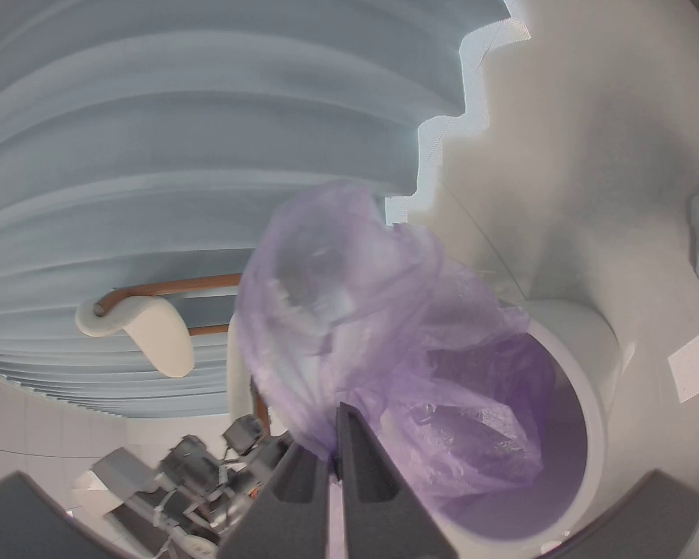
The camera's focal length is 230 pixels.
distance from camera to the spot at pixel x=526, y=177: 0.301 metres
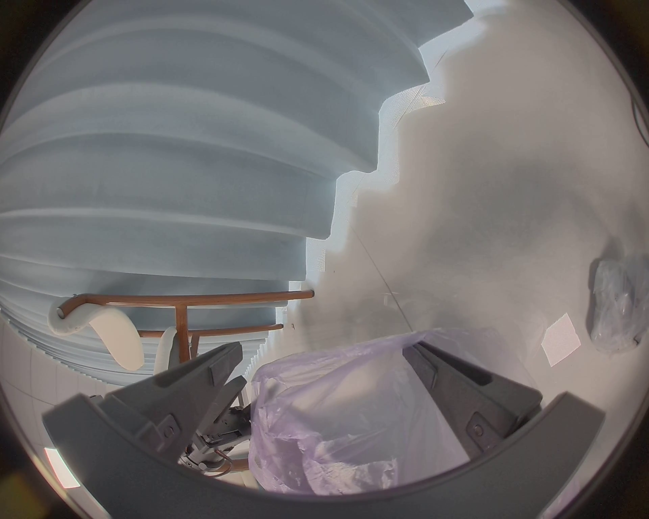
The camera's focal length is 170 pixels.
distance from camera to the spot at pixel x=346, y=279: 0.437 metres
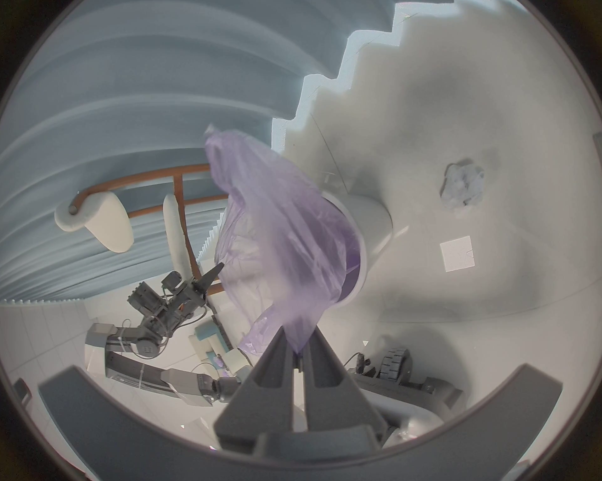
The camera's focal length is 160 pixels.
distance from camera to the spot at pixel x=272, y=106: 0.404 metres
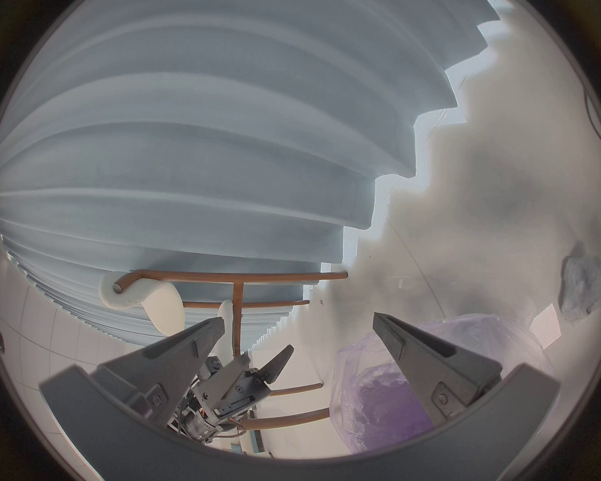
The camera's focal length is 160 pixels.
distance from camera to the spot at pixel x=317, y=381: 0.650 metres
